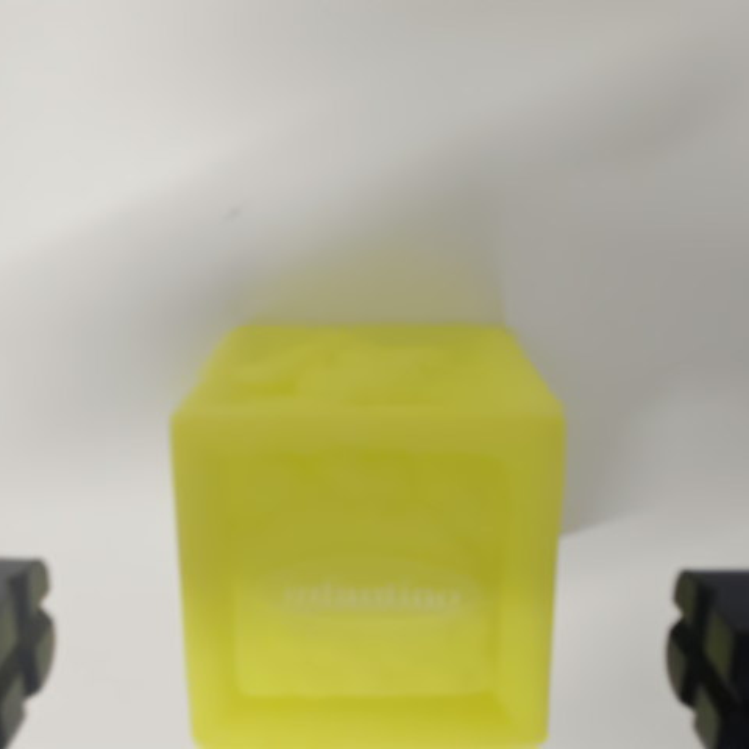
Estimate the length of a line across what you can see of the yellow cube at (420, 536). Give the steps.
Physical span ≈ 5.4 cm
Edges: (180, 536), (556, 536)
Apparent span = 556 − 180 = 376 px
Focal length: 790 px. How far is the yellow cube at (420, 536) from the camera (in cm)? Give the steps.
Distance = focal length × physical span / apparent span = 790 × 5.4 / 376 = 11.3 cm
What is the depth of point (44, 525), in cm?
17.0
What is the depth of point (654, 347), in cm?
15.8
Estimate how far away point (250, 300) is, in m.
0.155
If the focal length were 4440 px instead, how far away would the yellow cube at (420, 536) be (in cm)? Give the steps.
Distance = focal length × physical span / apparent span = 4440 × 5.4 / 376 = 63.8 cm
